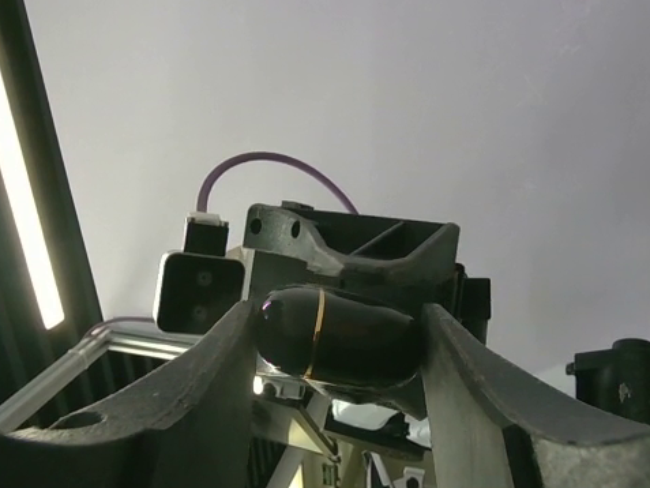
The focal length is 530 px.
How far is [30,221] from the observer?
2.300 m

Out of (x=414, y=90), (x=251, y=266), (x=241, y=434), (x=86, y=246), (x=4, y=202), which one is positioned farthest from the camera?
(x=4, y=202)

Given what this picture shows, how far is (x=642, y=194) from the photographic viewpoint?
0.643 meters

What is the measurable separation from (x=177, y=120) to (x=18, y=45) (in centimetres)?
188.8

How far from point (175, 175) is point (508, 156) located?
1.619 ft

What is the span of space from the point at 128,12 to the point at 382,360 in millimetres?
757

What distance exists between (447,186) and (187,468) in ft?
2.210

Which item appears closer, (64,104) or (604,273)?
(604,273)

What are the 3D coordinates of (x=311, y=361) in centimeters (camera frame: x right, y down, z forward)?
(-0.3, 2.9, 13.1)

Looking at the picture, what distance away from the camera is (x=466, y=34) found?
2.064ft

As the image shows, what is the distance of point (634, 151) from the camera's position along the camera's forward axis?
626mm

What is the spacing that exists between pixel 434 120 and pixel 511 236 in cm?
19.1

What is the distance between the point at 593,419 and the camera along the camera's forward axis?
0.067 m

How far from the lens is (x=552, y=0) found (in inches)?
23.14

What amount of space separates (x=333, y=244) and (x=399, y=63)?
497 millimetres

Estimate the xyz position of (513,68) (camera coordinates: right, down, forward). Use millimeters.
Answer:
(228, -212, 629)

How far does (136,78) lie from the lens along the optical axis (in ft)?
2.560

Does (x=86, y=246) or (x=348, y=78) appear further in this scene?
(x=86, y=246)

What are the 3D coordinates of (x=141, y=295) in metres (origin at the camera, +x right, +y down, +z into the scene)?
(-0.324, 0.090, 0.957)

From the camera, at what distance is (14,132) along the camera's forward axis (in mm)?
2189

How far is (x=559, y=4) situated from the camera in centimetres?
58.7

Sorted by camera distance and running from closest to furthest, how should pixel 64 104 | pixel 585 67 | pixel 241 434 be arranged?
pixel 241 434, pixel 585 67, pixel 64 104
